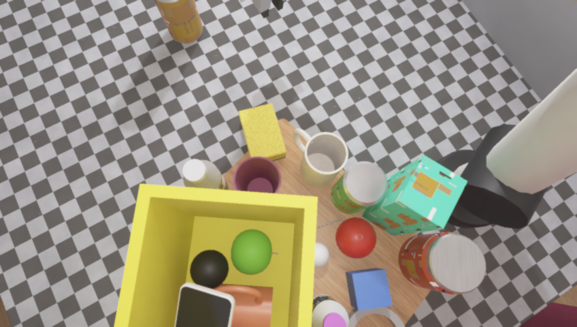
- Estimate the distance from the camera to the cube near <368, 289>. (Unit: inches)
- around 20.5 inches
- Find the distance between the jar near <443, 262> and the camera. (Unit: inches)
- around 18.5 inches
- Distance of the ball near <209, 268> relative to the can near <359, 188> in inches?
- around 9.6 inches
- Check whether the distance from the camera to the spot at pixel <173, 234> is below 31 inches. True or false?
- true
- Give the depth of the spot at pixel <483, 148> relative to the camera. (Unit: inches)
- around 19.9 inches
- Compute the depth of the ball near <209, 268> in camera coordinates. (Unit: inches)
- around 19.0 inches
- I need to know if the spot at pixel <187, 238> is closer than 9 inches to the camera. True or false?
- false
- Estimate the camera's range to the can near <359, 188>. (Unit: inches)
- around 19.3 inches
